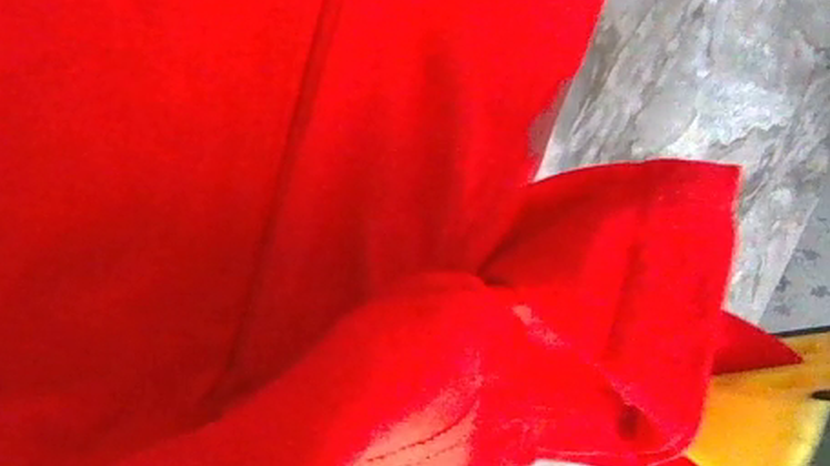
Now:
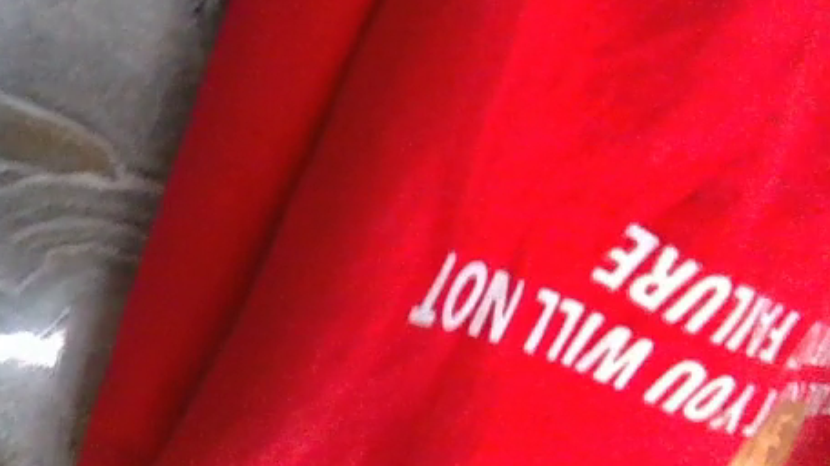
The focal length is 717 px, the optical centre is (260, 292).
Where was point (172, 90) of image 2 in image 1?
out of view
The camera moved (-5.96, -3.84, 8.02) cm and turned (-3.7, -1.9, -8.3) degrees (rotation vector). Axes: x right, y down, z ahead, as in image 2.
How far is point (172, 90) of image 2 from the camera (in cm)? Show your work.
Same point in image 1: out of view, so can't triangulate
Estimated depth ≈ 6.7 cm
